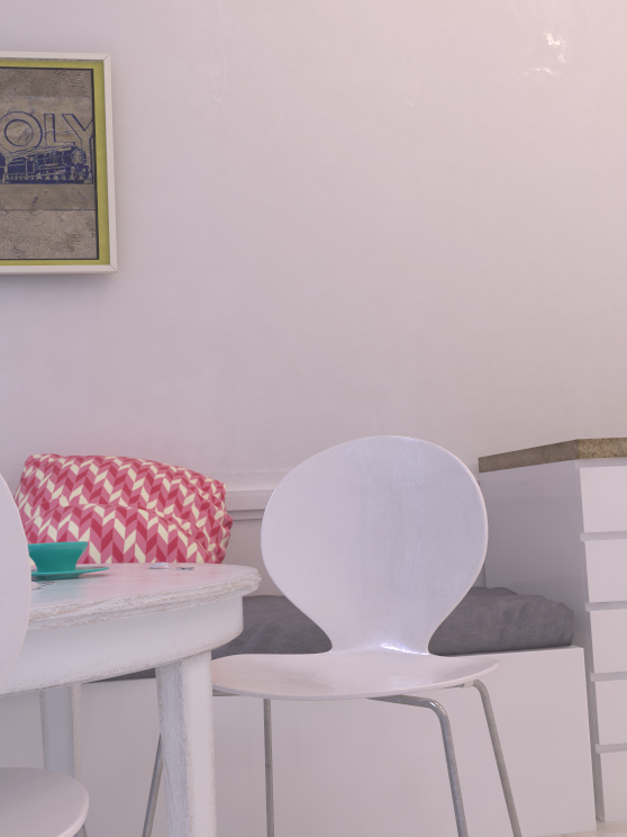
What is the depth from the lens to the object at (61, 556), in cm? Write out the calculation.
Edge pixels: (27, 549), (87, 546)
True size across the view ≈ 8.4 cm
Size in the image = √((87 - 27)² + (549 - 546)²) = 60 px
Focal length ≈ 1000 px
Depth = focal length · true size / size in the image = 1000 · 8.4 / 60 = 140.0 cm
